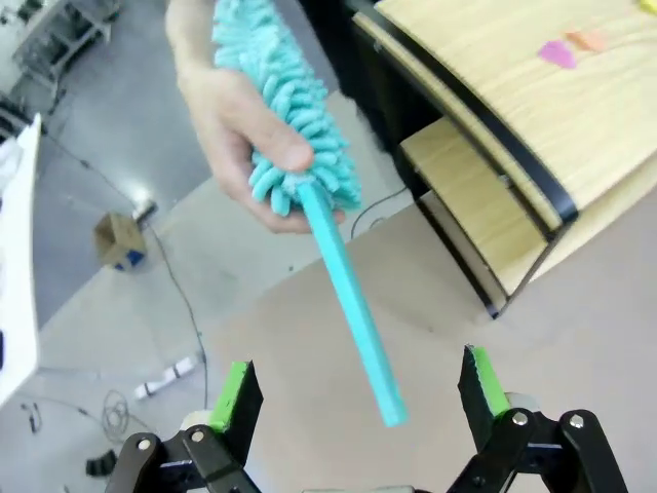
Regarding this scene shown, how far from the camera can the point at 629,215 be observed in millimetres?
426

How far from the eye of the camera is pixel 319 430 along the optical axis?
489mm

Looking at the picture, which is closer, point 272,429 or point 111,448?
point 272,429

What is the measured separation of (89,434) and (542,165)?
249.1 centimetres

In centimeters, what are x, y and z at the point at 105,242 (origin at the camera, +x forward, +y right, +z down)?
(177.9, -127.2, -10.7)

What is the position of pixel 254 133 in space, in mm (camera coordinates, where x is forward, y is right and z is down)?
(188, -44, -69)

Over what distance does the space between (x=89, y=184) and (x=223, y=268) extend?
1.535 meters

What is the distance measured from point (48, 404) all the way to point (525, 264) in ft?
9.550

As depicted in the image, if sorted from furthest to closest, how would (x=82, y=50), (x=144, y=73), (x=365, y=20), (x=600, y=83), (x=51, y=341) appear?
1. (x=82, y=50)
2. (x=144, y=73)
3. (x=51, y=341)
4. (x=365, y=20)
5. (x=600, y=83)

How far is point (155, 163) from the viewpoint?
2.100 m

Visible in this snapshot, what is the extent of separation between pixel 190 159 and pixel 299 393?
1875 mm

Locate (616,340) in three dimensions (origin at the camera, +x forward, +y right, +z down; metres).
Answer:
(0.394, 0.379, 0.106)

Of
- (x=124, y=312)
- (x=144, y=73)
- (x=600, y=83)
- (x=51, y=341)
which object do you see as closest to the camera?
(x=600, y=83)

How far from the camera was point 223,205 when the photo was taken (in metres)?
1.819

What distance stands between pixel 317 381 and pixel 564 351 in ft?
1.127

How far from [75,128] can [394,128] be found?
3537 millimetres

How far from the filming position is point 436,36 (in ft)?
0.654

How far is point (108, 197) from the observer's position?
215.6 cm

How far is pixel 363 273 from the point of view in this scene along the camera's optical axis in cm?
53.2

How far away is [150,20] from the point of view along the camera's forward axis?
9.416 ft

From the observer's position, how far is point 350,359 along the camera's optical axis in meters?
0.504

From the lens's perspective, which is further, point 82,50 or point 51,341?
point 82,50

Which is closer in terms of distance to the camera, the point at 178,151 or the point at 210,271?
the point at 210,271
